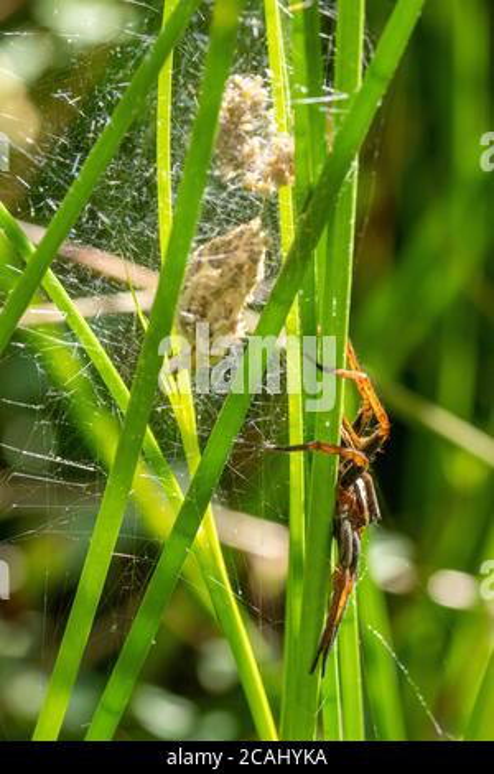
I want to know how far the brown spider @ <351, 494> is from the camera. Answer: 23.0 cm
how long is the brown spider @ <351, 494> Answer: 4.3 cm
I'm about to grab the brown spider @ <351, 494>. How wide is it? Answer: 1.5 cm
